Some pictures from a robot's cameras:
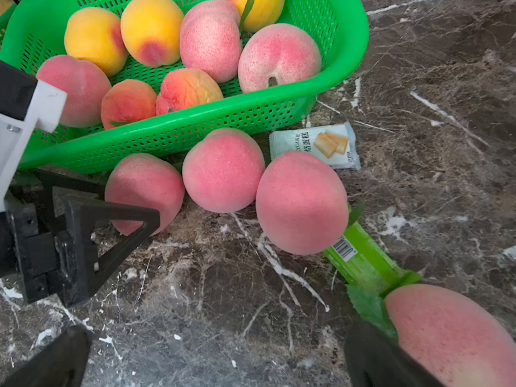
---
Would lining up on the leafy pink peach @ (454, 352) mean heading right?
yes
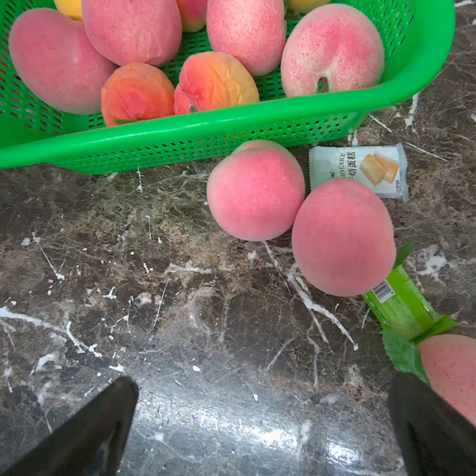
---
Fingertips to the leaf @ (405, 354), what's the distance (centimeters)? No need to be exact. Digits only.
14
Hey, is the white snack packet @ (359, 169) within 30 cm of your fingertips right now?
yes
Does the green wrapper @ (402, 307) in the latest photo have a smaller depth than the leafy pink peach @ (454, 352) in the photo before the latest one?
no
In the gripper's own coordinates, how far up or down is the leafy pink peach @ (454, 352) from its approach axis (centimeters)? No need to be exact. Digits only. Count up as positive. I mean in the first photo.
-6
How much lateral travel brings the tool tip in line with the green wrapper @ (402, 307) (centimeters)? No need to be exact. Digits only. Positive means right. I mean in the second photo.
11
